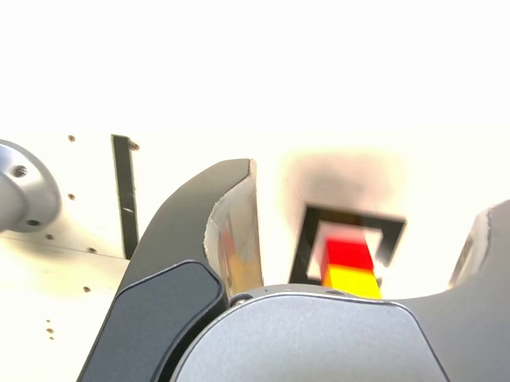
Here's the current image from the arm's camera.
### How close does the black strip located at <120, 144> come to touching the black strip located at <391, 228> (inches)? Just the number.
6.8

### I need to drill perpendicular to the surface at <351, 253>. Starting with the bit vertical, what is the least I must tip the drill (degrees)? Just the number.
88

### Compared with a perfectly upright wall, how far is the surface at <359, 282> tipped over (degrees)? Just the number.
18

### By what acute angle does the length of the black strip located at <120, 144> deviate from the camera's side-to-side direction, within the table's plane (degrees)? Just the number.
84

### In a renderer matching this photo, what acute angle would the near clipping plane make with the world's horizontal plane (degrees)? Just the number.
27

